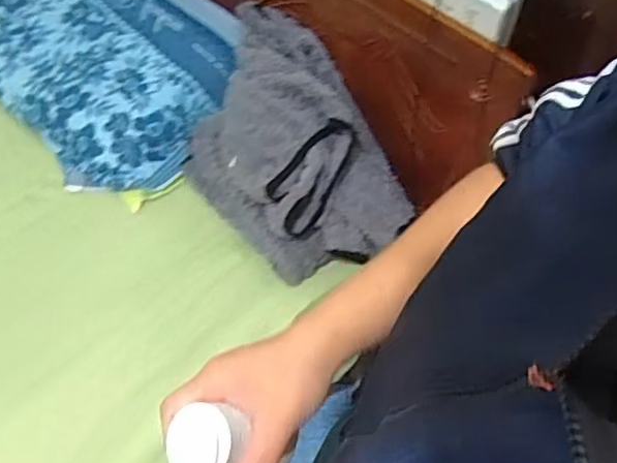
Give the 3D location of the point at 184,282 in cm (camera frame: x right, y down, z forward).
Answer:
(-18.9, 7.6, 93.3)

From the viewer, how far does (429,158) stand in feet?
2.980

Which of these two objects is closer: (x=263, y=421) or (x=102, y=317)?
(x=263, y=421)

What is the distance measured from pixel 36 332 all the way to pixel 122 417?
173 mm

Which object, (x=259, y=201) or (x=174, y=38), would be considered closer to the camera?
(x=259, y=201)

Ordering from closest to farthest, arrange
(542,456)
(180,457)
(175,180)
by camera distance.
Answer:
(542,456) → (180,457) → (175,180)

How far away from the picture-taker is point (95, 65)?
1.062 m

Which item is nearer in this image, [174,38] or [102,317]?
[102,317]

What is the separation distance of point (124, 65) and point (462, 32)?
0.584 m

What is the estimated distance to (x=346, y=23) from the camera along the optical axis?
2.995ft

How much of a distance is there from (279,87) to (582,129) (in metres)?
0.681

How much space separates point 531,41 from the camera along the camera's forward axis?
2.922 feet

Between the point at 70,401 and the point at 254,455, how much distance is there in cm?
55.2

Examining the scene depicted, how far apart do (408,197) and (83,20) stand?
0.677 meters

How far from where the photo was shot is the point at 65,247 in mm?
929

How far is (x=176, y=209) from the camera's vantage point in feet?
3.226

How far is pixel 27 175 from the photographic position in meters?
1.006

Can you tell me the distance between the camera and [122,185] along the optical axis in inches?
39.38

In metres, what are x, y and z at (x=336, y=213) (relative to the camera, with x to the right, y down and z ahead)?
(0.038, -0.027, 0.874)

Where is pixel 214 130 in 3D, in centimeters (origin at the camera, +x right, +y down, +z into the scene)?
(-15.3, -16.4, 98.8)

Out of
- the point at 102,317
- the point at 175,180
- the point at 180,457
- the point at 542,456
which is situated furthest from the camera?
the point at 175,180

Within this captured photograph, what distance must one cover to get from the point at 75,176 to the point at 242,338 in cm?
39.5

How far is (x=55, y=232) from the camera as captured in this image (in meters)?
0.949
